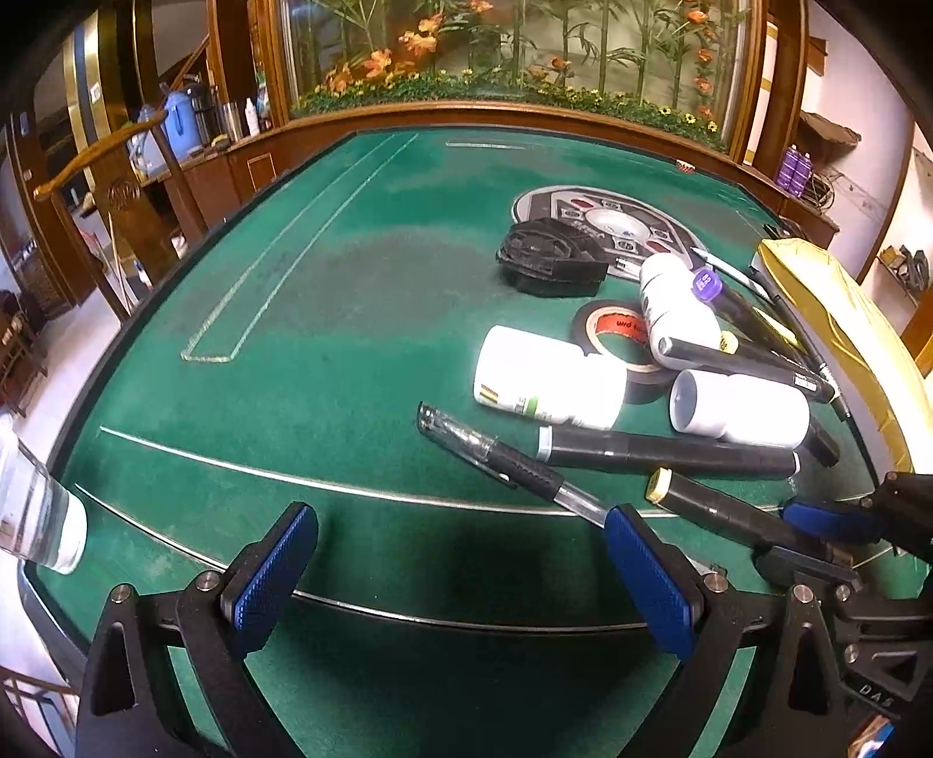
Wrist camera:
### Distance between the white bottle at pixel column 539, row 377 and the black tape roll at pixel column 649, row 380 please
57 mm

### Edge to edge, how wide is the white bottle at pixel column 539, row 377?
32 mm

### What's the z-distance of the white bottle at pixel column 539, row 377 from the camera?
129 mm

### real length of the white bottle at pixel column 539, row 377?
56 mm

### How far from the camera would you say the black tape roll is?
144 mm

